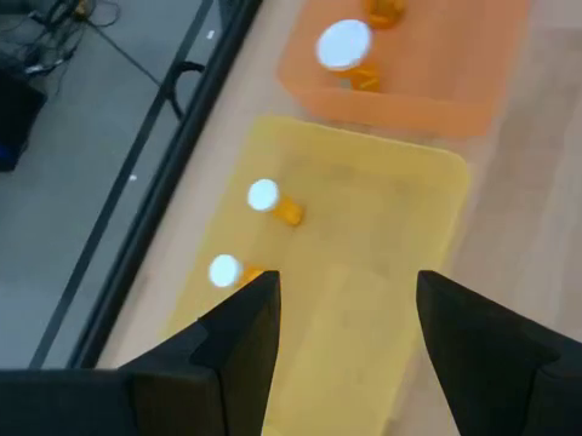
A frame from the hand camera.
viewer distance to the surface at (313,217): 36 cm.
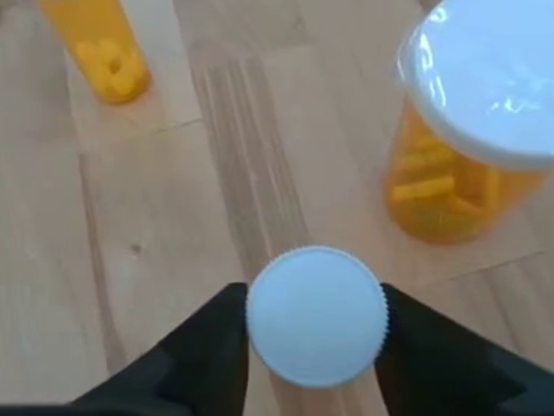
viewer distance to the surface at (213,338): 8 cm.
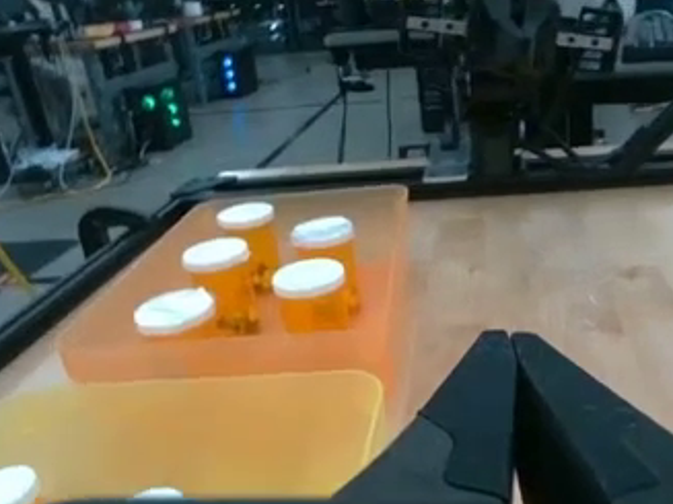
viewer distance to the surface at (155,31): 497 cm.
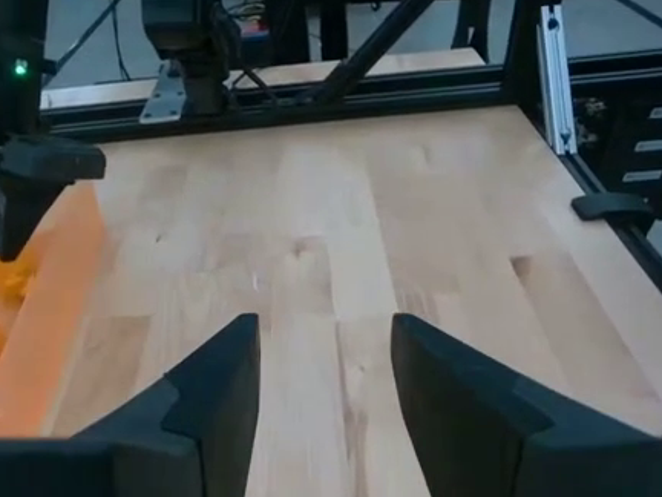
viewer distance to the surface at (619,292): 37 cm.
